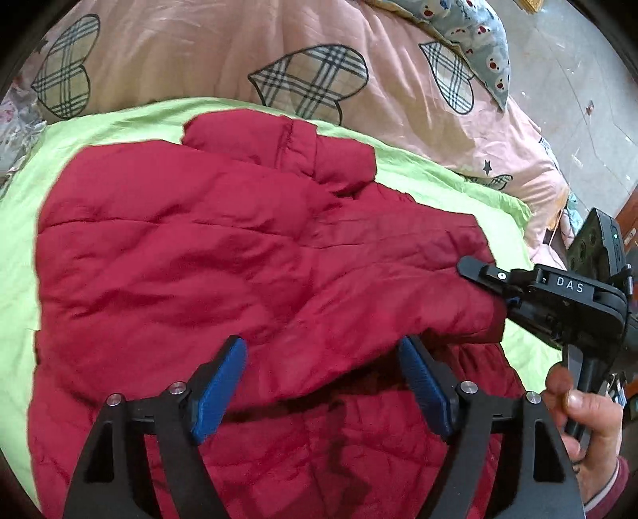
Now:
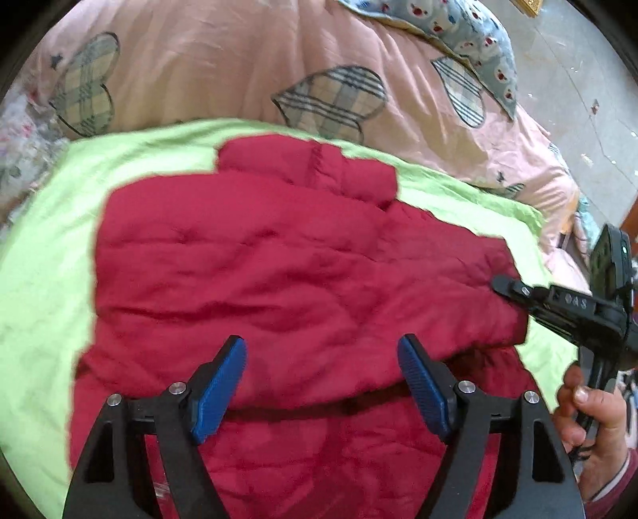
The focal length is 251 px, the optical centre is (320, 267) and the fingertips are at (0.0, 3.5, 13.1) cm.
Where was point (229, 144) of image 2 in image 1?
[196, 119]
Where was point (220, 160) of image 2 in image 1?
[186, 136]
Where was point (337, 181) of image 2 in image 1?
[309, 159]
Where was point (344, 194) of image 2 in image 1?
[315, 173]
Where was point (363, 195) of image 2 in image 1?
[336, 175]
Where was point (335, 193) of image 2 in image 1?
[304, 170]
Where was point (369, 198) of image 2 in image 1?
[343, 177]
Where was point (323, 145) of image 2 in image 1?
[296, 121]
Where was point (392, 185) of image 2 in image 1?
[369, 166]
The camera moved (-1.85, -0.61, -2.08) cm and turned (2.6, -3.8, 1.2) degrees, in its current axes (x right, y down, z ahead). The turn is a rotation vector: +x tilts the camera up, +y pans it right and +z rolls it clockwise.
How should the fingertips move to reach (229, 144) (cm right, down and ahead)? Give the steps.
Same point in image 1: (196, 119)
Lens distortion: too large to triangulate
Depth by eye ≈ 26.1 cm
Right of the camera ≈ -11.0 cm
Down from the camera ≈ -14.8 cm
Offset = (right, down, depth) − fingertips = (-11.0, -14.8, 26.1) − (0.0, 3.5, 13.1) = (-11.0, -18.3, 13.0) cm
Would closing now pinch that exact spot? no
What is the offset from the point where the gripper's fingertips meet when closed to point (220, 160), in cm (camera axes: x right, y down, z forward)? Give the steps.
Same point in image 1: (186, 136)
Lens distortion: too large to triangulate
Depth by eye ≈ 26.3 cm
Right of the camera ≈ -12.0 cm
Down from the camera ≈ -12.8 cm
Offset = (right, down, depth) − fingertips = (-12.0, -12.8, 26.3) − (0.0, 3.5, 13.1) = (-12.0, -16.3, 13.2) cm
Would closing now pinch that exact spot? no
